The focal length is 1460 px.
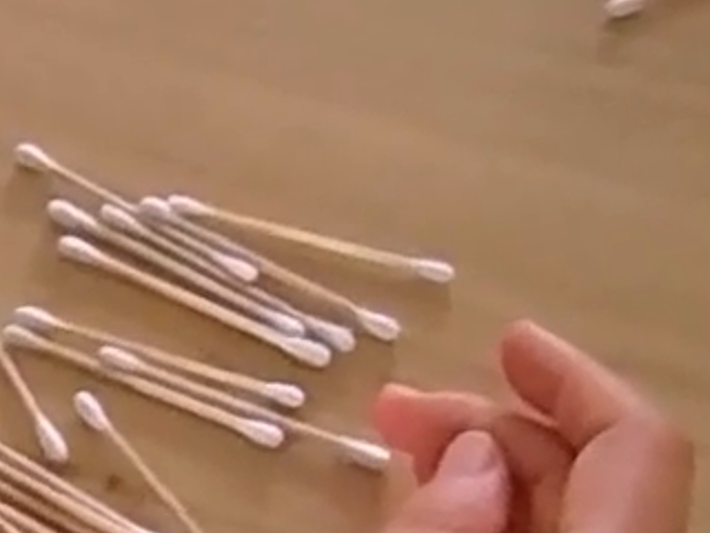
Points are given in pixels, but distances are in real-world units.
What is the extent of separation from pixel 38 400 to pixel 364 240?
87mm

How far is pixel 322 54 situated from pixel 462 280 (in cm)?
8.1

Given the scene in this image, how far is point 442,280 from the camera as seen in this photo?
1.139 ft

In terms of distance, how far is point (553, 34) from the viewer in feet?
1.286

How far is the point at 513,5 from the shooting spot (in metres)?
0.397

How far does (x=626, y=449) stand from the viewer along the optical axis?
0.257 meters

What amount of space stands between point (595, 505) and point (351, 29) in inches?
7.17

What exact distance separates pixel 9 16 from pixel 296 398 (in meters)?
0.143

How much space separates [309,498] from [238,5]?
14.9 centimetres

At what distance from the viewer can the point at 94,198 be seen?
35.8 cm

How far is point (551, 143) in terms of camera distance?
1.223 feet

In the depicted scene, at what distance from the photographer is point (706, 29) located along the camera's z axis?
0.392 metres

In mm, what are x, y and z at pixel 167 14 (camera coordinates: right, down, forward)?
(-52, -69, 401)

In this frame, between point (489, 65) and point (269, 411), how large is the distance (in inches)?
4.56

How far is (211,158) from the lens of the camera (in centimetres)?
36.9

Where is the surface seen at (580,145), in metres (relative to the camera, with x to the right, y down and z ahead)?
(0.056, -0.030, 0.373)

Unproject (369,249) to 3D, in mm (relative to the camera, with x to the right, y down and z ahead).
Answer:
(3, -4, 353)

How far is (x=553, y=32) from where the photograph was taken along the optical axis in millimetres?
393
